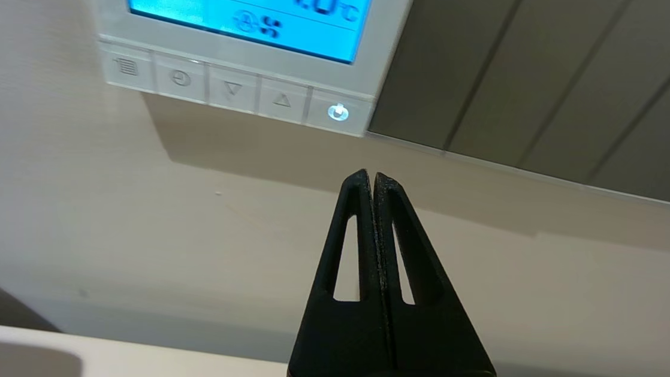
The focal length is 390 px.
**Distance of the lit wall control panel at (x=392, y=35) from the lens? No need to be exact.**
4 inches.

**What depth would a depth sensor at the camera report for the spot at (x=646, y=118)? No need to be exact.**
5 inches.

**Of the spot at (x=627, y=44) and the spot at (x=251, y=289), which one is farther from the camera?**
The spot at (x=251, y=289).

